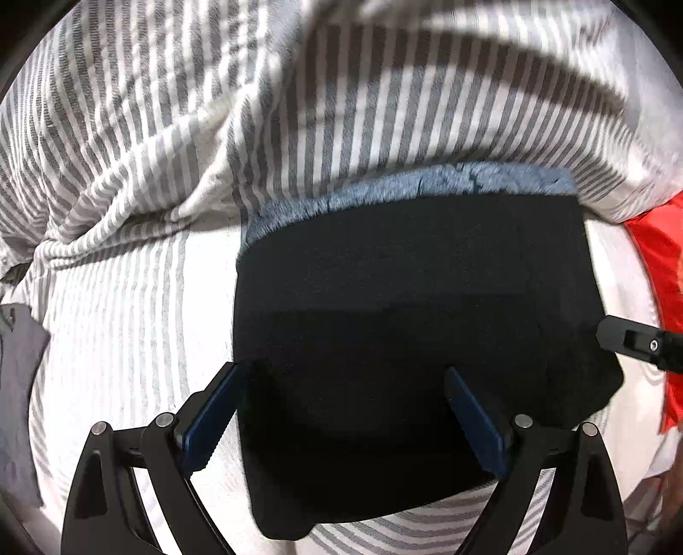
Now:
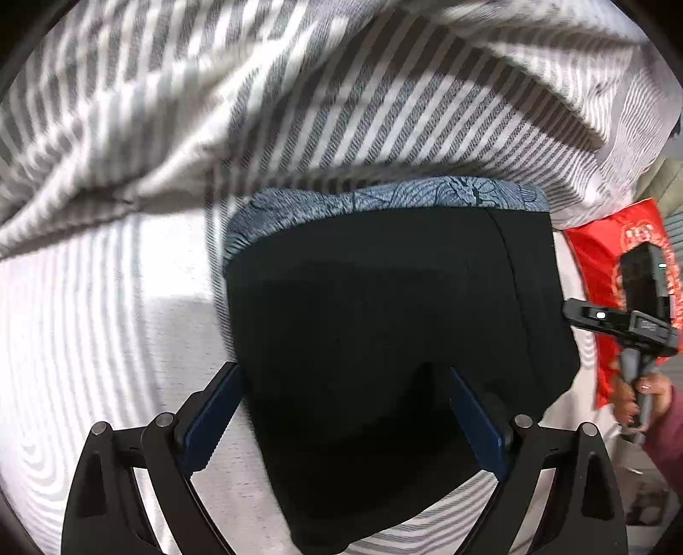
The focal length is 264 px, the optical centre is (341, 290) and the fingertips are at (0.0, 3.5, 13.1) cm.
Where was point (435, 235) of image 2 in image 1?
[427, 228]
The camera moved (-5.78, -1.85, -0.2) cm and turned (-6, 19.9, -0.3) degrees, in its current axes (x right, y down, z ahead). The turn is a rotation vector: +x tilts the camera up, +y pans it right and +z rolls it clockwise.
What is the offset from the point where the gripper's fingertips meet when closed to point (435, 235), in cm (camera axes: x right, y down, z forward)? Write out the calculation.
Match in image 1: (427, 228)
Lens distortion: small
Corrected for the turn = (427, 228) rotated by (6, -19.9, 0.3) degrees = (334, 202)
Disparity in x = 334 − 435 = -101 px
Pixels from centre = 334 − 341 = -7 px
Depth = (focal length × move right − pixels from centre × move ahead) ÷ disparity = (264 × (-5.78) − (-7) × (-0.2)) ÷ (-101) = (-1525.92 − 1.4) ÷ (-101) = -1527.32 ÷ (-101) = 15.1 cm
Right of the camera ≈ 5.7 cm
Down from the camera ≈ -3.3 cm
From the fingertips = (right, down, depth) − fingertips = (5.7, -3.3, 15.1) − (0.0, 3.5, 13.1) = (5.7, -6.8, 2.0) cm
Between the fingers? no
